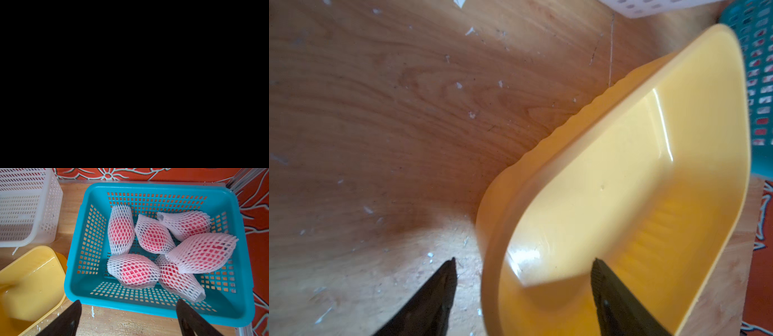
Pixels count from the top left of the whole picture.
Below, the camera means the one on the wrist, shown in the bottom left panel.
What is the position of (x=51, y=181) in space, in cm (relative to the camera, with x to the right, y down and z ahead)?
(-24.4, -19.1, 26.9)

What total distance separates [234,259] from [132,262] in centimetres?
20.4

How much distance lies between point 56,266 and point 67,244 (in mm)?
73

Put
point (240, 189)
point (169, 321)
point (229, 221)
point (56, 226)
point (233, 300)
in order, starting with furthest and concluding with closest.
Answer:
point (240, 189)
point (56, 226)
point (169, 321)
point (229, 221)
point (233, 300)

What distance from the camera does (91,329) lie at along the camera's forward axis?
0.902 ft

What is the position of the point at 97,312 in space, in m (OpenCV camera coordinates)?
(-0.107, 0.161, 0.283)

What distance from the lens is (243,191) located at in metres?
0.346

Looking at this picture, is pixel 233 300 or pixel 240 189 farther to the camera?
pixel 240 189

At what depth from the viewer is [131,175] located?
365 millimetres

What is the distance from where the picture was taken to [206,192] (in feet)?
0.768

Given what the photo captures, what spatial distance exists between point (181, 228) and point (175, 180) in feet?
0.774

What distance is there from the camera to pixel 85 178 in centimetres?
39.1

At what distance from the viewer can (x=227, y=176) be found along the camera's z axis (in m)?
0.350

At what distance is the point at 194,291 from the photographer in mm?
200

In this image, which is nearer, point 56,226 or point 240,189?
point 56,226

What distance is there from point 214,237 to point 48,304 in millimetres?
458

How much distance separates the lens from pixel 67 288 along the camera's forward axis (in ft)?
0.631
